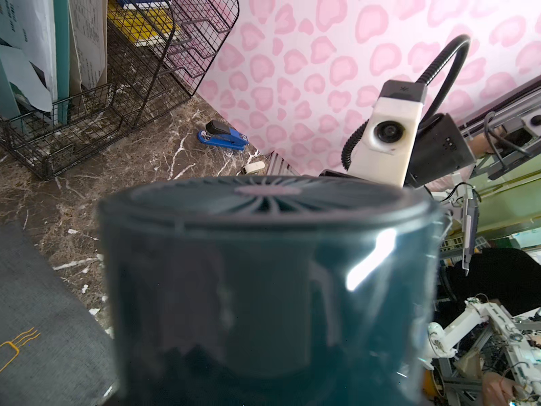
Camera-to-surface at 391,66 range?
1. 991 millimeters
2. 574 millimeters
2
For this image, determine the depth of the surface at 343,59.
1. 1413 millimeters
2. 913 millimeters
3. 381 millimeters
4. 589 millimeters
4
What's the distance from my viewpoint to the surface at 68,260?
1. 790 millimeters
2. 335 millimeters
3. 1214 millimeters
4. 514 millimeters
2
